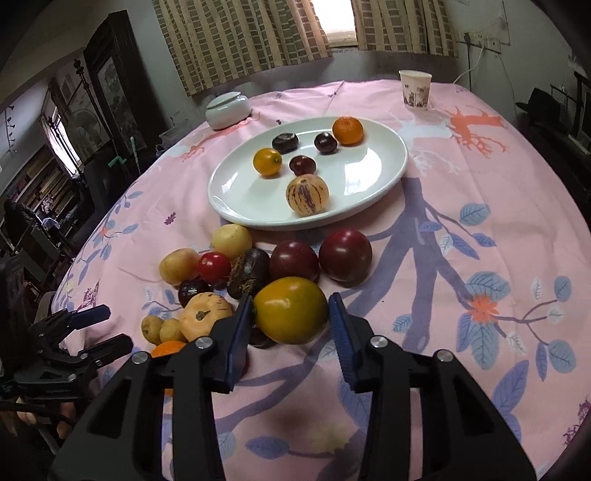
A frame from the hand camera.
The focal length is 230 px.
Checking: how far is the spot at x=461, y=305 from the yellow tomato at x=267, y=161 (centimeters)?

26.3

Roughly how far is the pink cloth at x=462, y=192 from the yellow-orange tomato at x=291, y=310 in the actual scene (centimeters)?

22.6

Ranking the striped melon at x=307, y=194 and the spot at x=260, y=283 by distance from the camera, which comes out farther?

striped melon at x=307, y=194

